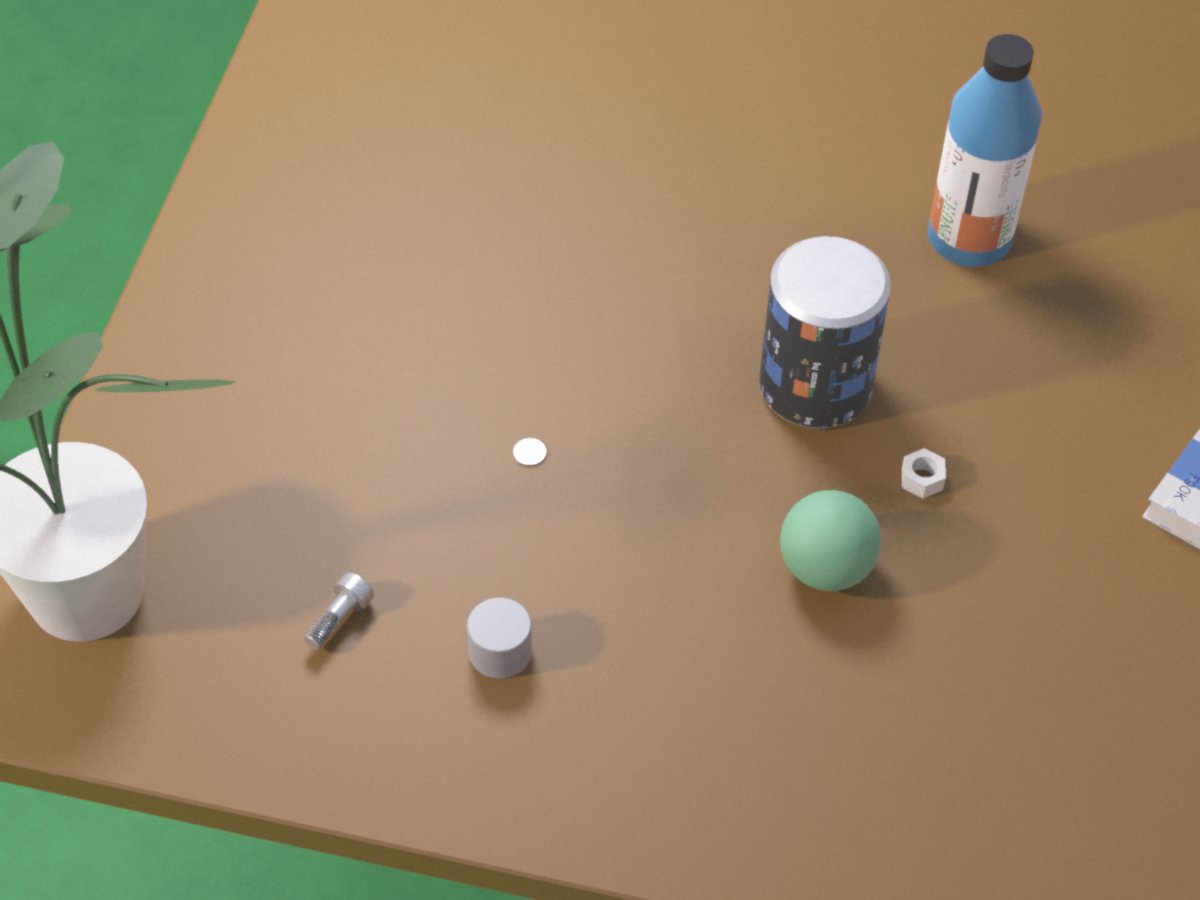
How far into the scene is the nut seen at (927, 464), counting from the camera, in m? 1.4
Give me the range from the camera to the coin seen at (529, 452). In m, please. 1.5
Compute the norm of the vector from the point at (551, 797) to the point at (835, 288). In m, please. 0.4
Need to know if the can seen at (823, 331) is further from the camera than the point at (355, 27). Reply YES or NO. NO
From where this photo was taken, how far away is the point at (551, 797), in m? 1.3
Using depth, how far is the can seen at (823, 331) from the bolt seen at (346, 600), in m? 0.3
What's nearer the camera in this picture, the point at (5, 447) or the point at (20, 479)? point at (20, 479)
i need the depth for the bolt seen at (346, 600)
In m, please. 1.4
